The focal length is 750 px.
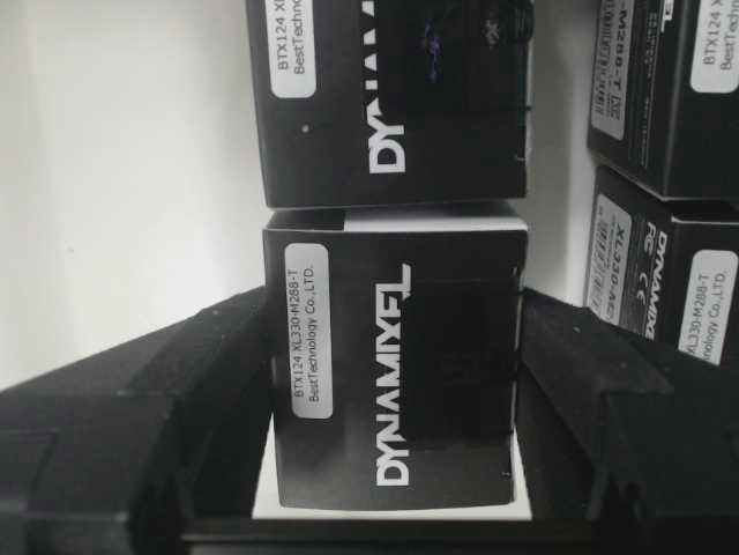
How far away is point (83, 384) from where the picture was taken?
9.4 cm

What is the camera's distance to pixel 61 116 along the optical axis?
0.187 metres

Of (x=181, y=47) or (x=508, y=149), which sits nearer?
(x=508, y=149)

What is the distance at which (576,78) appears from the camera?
18.1 centimetres

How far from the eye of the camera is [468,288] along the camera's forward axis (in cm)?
13.3

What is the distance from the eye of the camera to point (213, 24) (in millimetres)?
179

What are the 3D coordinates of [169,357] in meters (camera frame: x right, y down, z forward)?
(-0.027, 0.010, 0.105)

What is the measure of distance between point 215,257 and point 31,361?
6.2 cm

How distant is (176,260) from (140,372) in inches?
4.10

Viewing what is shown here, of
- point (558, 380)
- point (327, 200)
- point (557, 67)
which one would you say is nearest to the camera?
point (558, 380)

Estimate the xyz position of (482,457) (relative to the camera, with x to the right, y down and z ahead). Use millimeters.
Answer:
(23, 33, 145)

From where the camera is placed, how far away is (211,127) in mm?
187

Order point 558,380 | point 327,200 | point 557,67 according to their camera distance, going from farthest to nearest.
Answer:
point 557,67 → point 327,200 → point 558,380

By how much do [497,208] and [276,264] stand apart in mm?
43

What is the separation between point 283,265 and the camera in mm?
134

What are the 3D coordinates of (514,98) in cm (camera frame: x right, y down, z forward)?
(2.5, -3.2, 12.7)

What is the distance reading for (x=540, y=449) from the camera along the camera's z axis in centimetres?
12.4

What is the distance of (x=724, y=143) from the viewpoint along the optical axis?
0.133 metres

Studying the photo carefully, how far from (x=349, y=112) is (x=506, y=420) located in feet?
0.209

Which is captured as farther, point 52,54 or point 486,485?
point 52,54

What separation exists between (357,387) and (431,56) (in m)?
0.061

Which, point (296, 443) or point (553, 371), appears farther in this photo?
point (296, 443)

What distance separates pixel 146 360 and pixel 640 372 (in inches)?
2.62
